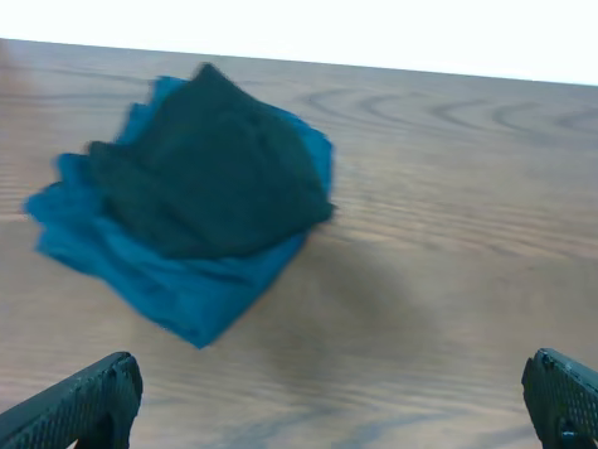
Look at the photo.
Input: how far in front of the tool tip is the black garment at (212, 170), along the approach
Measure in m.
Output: Around 0.328 m forward.
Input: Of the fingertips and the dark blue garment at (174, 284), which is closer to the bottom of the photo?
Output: The fingertips are closer to the bottom edge than the dark blue garment at (174, 284).
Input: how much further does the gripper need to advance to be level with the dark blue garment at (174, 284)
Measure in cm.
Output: About 24.1 cm, forward only.
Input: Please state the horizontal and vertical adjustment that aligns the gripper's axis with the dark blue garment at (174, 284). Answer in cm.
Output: The alignment correction needed for the dark blue garment at (174, 284) in the gripper frame is 14.6 cm left and 13.8 cm down.
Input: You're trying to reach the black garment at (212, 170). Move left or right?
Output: The black garment at (212, 170)? left.
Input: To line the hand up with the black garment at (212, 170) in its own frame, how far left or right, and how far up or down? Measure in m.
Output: The alignment correction needed for the black garment at (212, 170) in the gripper's frame is 0.124 m left and 0.059 m down.
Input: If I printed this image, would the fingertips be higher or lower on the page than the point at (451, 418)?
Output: The fingertips are higher in the image.
